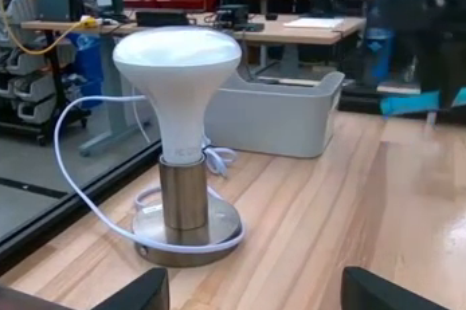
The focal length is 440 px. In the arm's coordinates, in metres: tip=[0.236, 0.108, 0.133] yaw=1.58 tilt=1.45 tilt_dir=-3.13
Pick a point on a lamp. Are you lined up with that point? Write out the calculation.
Lamp: pixel (176, 62)
Where the gripper would land if lowered straight down: below the image
Gap right in the image ≈ -0.040 m
Gap up in the image ≈ 0.217 m
Image right, in the arm's axes = (cos(yaw), sin(yaw)) = (cos(1.58), sin(1.58)) = (-0.009, 1.000)
Image up, in the arm's axes = (-sin(yaw), cos(yaw)) = (-1.000, -0.009)
Move = gap right · image right + gap up · image up = -0.040 · (-0.009, 1.000) + 0.217 · (-1.000, -0.009) = (-0.217, -0.042) m
New position = tip + move = (0.236, 0.108) + (-0.217, -0.042) = (0.019, 0.066) m
Distance to move = √((-0.217)² + (-0.042)²) = 0.221 m
Lined up (within 0.02 m)? 0.221 ≥ 0.02, so no
